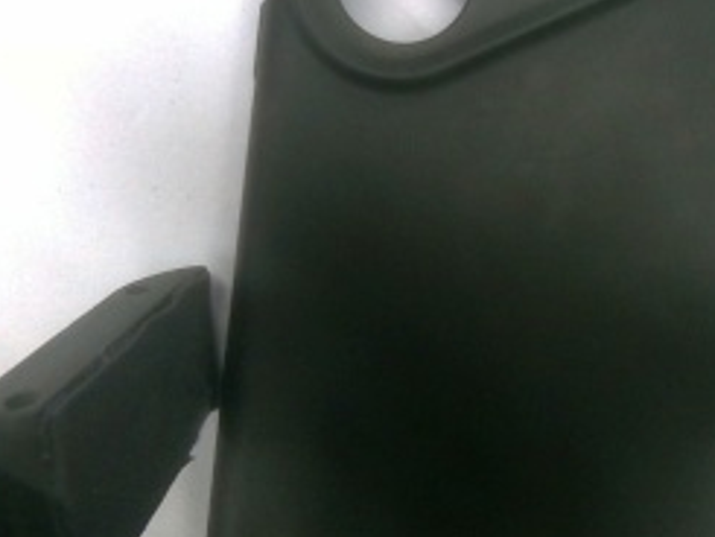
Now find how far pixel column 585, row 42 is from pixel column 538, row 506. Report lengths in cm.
approximately 6.3cm
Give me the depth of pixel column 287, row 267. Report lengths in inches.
approximately 3.4in
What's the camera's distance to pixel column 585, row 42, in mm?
approximately 75mm
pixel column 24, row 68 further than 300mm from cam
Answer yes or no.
no
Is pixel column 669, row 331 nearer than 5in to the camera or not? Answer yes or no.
yes
